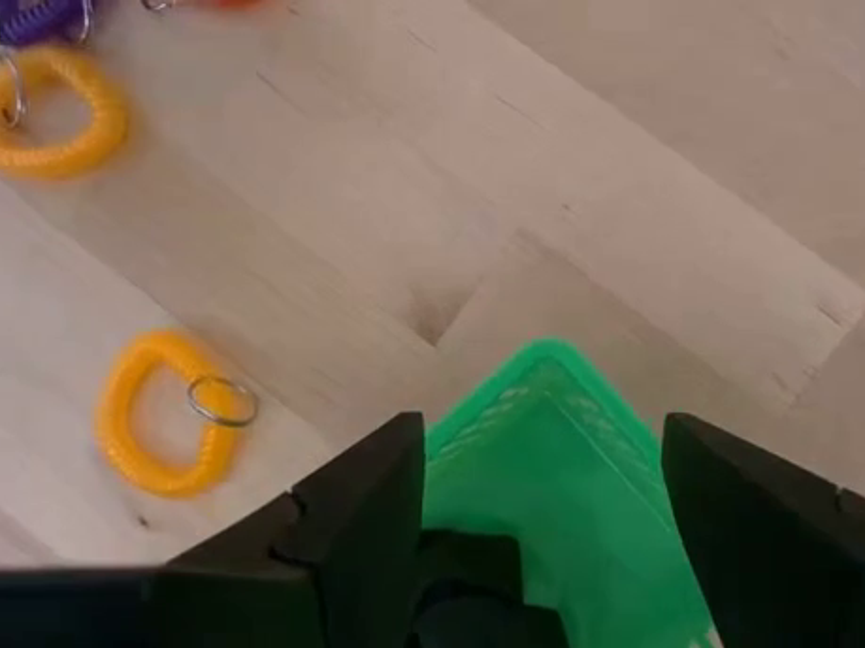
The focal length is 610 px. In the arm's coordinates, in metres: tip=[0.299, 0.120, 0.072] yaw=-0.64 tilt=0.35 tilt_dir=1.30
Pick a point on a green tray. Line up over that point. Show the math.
Green tray: pixel (541, 449)
Where the gripper would land: (565, 387)
Gap right in the picture: about -0.007 m
Gap up in the picture: about -0.020 m
Picture right, in the arm's axes = (cos(yaw), sin(yaw)) = (cos(-0.64), sin(-0.64)) = (0.802, -0.597)
Picture up, in the arm's axes = (-sin(yaw), cos(yaw)) = (0.597, 0.802)
Move = gap right * picture right + gap up * picture up = -0.007 * (0.802, -0.597) + (-0.020) * (0.597, 0.802) = (-0.018, -0.012) m
New position = tip + move = (0.299, 0.120) + (-0.018, -0.012) = (0.281, 0.108) m
Length of the move = sqrt((-0.018)^2 + (-0.012)^2) = 0.022 m
Already lined up (within 0.02 m)? 0.022 >= 0.02, so no
